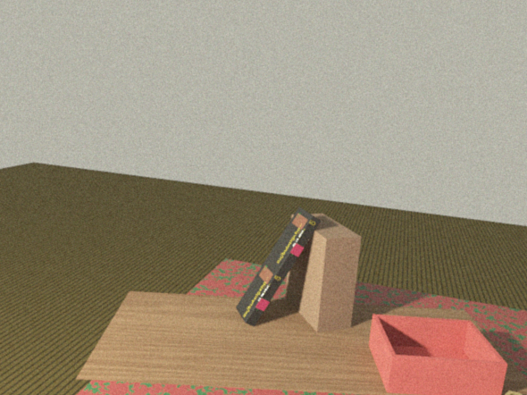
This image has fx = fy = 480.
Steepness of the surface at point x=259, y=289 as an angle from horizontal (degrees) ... 60 deg
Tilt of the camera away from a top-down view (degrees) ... 76 deg
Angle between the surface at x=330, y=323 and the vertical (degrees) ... 0 deg
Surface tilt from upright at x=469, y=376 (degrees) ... 0 deg
